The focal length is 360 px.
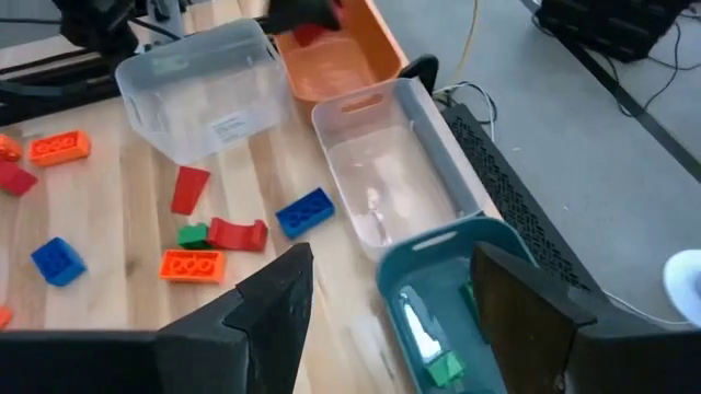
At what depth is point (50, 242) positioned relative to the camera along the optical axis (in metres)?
0.41

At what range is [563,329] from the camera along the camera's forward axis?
62mm

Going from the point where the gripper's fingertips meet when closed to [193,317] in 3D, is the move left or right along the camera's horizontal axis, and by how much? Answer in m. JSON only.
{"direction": "left", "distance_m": 0.040}

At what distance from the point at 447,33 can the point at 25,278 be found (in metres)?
1.95

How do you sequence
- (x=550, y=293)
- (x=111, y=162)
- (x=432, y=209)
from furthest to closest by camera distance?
(x=111, y=162) → (x=432, y=209) → (x=550, y=293)

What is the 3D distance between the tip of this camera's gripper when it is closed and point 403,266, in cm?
27.9

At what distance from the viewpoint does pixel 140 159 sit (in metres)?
0.49

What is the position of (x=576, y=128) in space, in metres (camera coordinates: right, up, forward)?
(0.986, 0.312, 1.564)

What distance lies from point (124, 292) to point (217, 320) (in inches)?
16.85

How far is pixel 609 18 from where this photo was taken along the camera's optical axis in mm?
1630

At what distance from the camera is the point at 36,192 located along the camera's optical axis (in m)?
0.47

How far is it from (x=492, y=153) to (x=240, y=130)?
1.882 feet

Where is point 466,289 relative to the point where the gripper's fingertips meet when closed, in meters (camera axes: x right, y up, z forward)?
(0.109, -0.078, 0.270)

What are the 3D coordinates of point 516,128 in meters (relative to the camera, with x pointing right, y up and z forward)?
(0.718, 0.312, 1.569)

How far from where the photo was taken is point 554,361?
0.215 feet

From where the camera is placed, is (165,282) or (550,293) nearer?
(550,293)

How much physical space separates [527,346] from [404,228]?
0.36 meters

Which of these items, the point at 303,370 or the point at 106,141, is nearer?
the point at 303,370

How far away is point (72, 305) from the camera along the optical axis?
40.0cm

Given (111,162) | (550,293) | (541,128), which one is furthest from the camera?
(541,128)

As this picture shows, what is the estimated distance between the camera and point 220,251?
1.398ft

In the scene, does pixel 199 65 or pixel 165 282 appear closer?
pixel 165 282

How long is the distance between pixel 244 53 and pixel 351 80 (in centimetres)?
17.3

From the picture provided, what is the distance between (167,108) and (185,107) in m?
0.03

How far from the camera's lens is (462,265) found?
1.336 ft

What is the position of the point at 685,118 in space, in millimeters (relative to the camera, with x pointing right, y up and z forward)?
(1478, 359, 1574)

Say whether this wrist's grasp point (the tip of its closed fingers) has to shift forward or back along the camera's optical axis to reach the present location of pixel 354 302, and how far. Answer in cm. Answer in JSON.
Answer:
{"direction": "forward", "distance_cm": 28.6}
